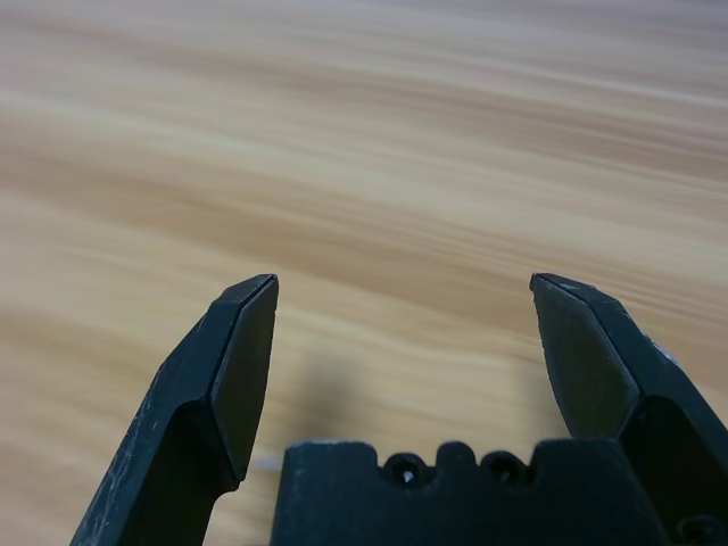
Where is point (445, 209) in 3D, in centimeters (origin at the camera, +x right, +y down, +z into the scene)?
(4.7, -3.3, 24.0)

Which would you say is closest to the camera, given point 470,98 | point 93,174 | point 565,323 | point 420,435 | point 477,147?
point 565,323

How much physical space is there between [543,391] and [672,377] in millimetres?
87

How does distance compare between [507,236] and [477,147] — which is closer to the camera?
[507,236]

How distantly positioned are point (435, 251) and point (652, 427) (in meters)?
0.143

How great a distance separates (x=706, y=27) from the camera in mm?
529

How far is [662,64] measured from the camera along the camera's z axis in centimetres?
43.7

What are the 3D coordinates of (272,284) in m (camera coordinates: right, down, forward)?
(-0.023, 0.003, 0.120)

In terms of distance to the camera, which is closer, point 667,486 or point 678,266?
point 667,486

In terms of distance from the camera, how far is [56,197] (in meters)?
0.233

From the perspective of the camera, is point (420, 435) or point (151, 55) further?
point (151, 55)

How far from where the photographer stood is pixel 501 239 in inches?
8.80

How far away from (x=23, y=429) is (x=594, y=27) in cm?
63.1

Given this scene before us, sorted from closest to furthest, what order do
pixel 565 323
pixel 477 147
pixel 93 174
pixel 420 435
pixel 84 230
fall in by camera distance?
pixel 565 323
pixel 420 435
pixel 84 230
pixel 93 174
pixel 477 147

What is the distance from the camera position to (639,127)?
0.329 m

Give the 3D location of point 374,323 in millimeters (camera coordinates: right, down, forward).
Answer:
(7, 21, 180)

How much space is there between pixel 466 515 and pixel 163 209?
21.8cm

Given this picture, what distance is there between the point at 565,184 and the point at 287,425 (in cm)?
21.5

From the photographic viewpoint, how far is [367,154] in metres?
0.280

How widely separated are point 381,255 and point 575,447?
0.506 feet

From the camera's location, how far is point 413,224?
9.01 inches

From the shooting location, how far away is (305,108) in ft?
1.065

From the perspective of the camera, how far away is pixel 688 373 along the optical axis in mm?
169
